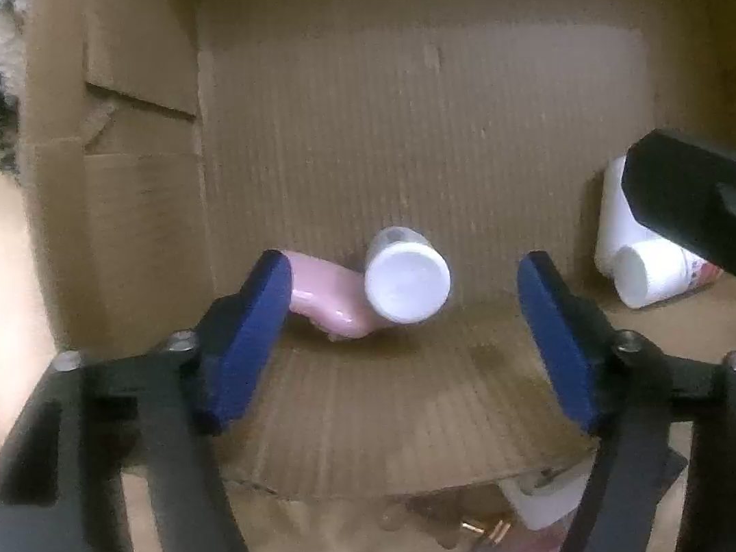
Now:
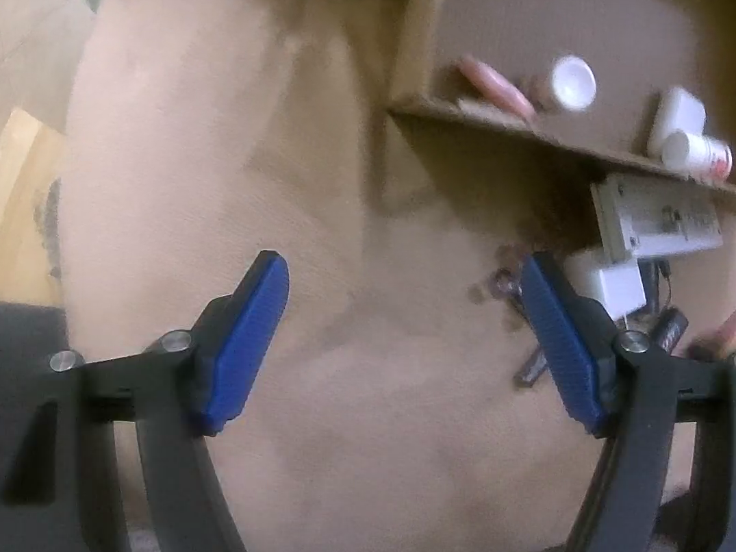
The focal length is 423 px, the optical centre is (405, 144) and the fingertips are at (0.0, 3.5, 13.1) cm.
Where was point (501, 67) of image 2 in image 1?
[328, 246]
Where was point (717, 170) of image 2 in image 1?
[704, 278]
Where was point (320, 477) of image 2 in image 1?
out of view
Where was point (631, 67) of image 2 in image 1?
[549, 147]
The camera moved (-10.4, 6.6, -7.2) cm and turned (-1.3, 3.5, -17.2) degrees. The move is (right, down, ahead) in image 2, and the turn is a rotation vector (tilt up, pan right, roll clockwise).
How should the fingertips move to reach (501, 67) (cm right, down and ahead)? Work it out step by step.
In image 1: (328, 246)
Lens distortion: small
Corrected for the turn = (328, 246) rotated by (1.3, -3.5, 17.2) degrees = (276, 206)
Shift in x = 276 − 501 = -225 px
Pixels from centre = 276 − 405 = -129 px
Depth = (focal length × move right − pixels from centre × move ahead) ÷ shift = (423 × (-10.4) − (-129) × (-7.2)) ÷ (-225) = (-4399.2 − 928.8) ÷ (-225) = -5328 ÷ (-225) = 23.7 cm
Right of the camera ≈ 5.6 cm
Down from the camera ≈ -4.5 cm
From the fingertips = (right, down, depth) − fingertips = (5.6, -4.5, 23.7) − (0.0, 3.5, 13.1) = (5.6, -8.0, 10.6) cm
Would closing now pinch that exact spot? no
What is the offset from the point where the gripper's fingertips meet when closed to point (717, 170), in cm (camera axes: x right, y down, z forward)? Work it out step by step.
In image 1: (704, 278)
Lens distortion: too large to triangulate
Depth by eye ≈ 21.0 cm
Right of the camera ≈ 19.4 cm
Down from the camera ≈ 1.6 cm
From the fingertips = (right, down, depth) − fingertips = (19.4, 1.6, 21.0) − (0.0, 3.5, 13.1) = (19.4, -1.9, 7.9) cm
Would closing now pinch that exact spot? no
